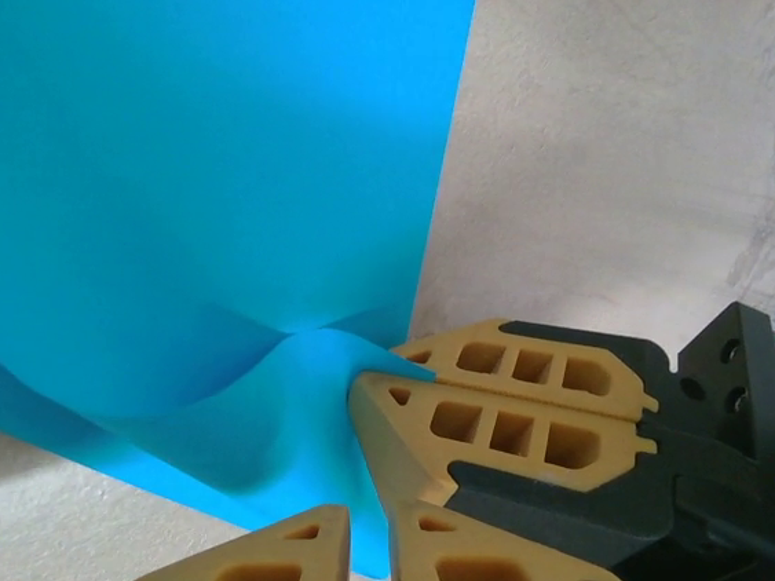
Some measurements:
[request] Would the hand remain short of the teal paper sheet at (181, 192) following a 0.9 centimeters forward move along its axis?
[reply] Yep.
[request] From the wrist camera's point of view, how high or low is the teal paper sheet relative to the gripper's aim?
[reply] 5.3 centimeters up.
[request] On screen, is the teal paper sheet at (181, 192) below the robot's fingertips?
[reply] Nope.
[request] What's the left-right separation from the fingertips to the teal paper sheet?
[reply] 3.1 centimeters to the left.
